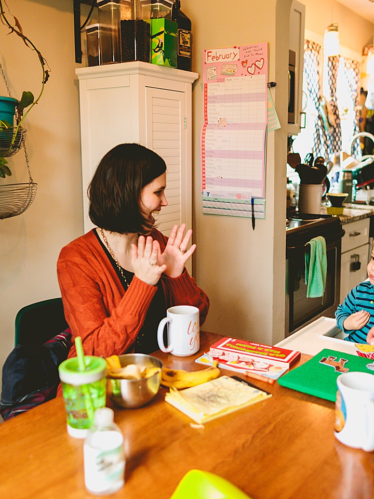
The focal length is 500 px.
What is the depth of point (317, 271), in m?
3.070
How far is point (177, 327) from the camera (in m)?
1.365
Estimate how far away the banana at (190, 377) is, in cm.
122.2
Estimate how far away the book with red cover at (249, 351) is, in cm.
139.7
